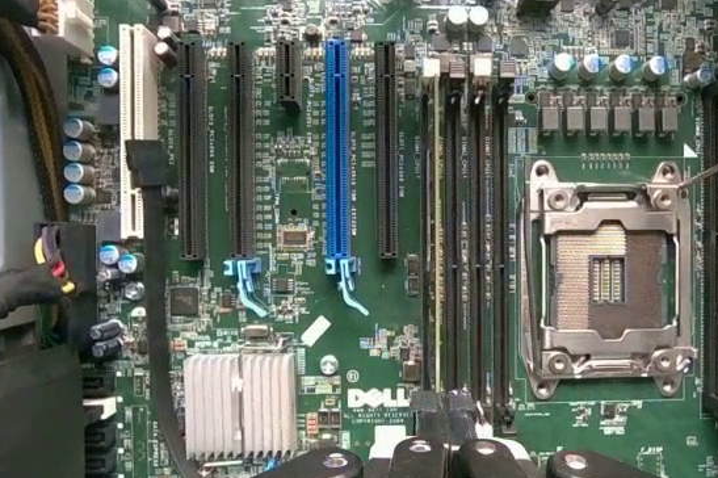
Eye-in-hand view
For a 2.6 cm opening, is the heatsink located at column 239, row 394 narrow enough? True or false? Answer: false
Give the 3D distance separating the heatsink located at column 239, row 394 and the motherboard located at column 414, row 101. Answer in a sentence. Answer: From the heatsink located at column 239, row 394 to the motherboard located at column 414, row 101 it is 14.4 cm.
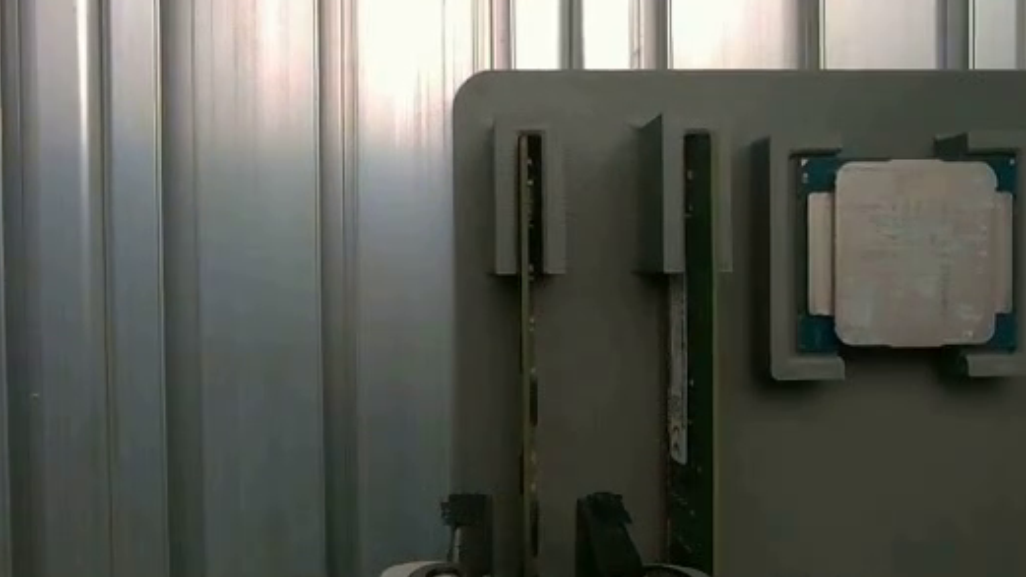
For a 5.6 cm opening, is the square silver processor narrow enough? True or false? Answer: true
